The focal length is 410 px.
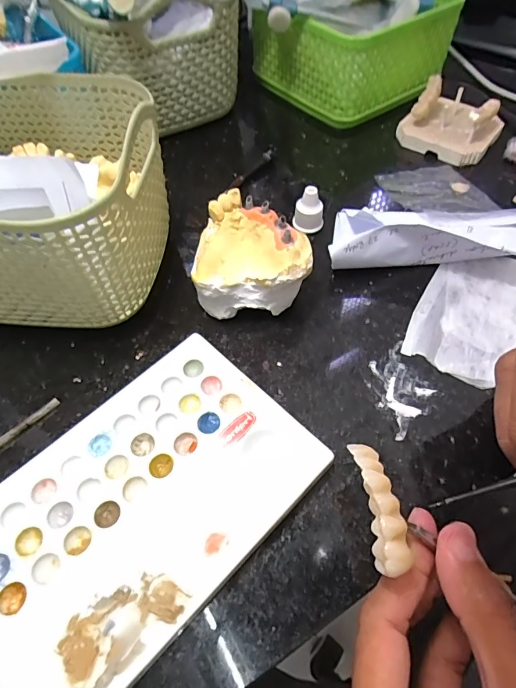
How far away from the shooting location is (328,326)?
0.228 m

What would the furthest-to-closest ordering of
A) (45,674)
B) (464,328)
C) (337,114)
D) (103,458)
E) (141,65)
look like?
(337,114) > (141,65) > (464,328) > (103,458) > (45,674)

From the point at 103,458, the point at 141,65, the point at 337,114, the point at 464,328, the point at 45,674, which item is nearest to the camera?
the point at 45,674

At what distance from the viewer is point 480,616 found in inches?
5.37

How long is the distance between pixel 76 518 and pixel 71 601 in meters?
0.029

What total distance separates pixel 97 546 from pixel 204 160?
0.275 meters

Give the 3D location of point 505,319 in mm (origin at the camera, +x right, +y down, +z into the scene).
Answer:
(137, -13, 227)

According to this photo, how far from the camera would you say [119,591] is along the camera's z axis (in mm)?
152

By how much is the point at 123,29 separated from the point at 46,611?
1.042 ft

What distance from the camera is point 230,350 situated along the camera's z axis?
8.72 inches

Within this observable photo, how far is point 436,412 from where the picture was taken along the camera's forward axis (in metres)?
0.200

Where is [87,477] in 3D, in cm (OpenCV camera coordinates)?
(-7.3, 5.7, 17.5)

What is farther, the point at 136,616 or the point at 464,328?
the point at 464,328

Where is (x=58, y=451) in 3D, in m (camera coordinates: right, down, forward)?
(-0.088, 0.048, 0.181)

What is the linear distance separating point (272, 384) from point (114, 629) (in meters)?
0.118

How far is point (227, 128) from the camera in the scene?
34.3cm

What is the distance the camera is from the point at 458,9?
32.2 centimetres

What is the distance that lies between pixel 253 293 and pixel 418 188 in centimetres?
15.9

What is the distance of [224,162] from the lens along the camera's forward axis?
12.46 inches

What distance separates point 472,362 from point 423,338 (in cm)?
2.7

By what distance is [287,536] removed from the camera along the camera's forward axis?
0.171 meters

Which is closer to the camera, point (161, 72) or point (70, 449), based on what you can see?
point (70, 449)
